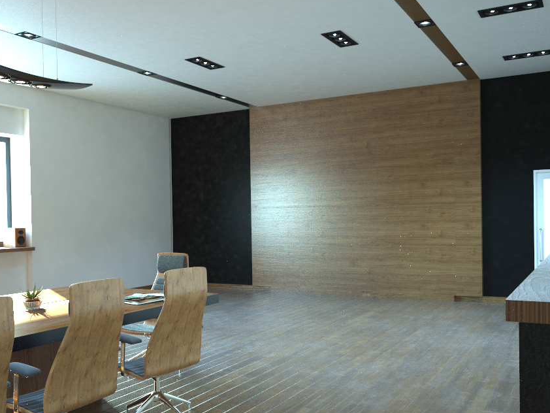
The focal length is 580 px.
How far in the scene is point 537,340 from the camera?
1480 mm

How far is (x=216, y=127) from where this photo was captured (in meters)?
12.3

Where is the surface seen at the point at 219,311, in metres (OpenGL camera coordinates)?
(-0.88, -1.66, -9.11)

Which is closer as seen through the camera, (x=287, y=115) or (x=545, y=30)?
(x=545, y=30)

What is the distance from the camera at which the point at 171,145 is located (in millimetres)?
12867

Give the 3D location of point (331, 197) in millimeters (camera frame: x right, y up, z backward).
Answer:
(1062, 176, -10931)

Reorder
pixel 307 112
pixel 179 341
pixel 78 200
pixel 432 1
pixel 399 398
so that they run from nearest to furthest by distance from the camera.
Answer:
pixel 179 341
pixel 399 398
pixel 432 1
pixel 78 200
pixel 307 112

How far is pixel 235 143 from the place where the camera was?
12.1 m

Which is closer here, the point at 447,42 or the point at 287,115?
the point at 447,42

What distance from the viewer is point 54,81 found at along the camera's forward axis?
14.7ft

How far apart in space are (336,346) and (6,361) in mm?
4419

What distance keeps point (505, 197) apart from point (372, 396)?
6021 mm

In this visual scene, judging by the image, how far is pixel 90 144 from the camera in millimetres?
10794

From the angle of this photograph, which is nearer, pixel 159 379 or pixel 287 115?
pixel 159 379

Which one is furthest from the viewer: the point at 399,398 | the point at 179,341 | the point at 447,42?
the point at 447,42

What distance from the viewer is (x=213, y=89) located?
1012 cm

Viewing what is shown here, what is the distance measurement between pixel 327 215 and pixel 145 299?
6667 mm

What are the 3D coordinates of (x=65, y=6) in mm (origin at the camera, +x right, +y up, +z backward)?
(-2199, 2094, -6111)

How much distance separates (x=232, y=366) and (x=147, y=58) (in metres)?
4.59

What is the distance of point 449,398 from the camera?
15.0 ft

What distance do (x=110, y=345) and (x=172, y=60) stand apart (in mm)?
5638

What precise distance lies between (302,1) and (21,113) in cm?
575

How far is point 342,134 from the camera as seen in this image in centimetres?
1084
